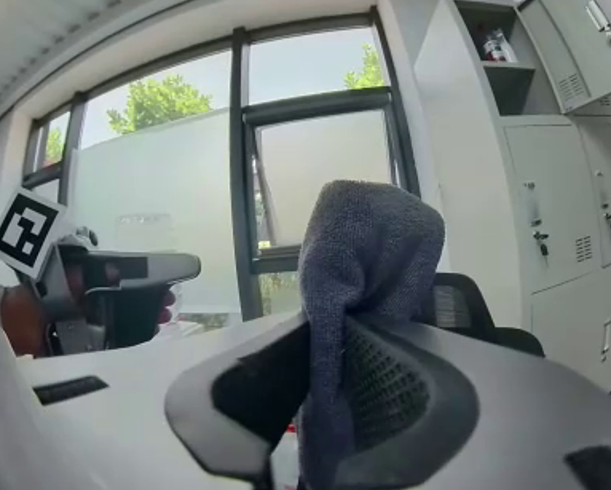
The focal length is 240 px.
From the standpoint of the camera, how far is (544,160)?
43.4 centimetres

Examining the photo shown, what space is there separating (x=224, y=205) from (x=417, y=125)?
46.37 inches

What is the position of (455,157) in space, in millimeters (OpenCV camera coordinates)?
(516, -284, 699)

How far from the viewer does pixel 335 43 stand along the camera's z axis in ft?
4.245

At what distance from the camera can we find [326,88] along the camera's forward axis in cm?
132.5

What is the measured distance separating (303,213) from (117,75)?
2072mm

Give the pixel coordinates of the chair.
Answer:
(482, 308)

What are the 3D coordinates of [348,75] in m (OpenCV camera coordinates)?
(0.267, -1.081, 1.296)

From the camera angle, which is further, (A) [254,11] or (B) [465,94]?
(A) [254,11]

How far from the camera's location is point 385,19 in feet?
3.339

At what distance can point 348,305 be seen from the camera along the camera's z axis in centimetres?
10.1

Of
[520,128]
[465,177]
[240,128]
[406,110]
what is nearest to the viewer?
[520,128]

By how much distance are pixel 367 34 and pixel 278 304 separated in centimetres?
189.8

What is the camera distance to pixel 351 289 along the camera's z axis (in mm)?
100

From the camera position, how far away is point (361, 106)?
1.228 meters

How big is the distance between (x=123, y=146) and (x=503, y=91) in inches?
93.57

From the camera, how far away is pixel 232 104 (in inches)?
51.22

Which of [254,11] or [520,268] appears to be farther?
[254,11]

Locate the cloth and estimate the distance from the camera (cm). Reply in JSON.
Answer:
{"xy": [362, 260], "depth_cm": 9.9}
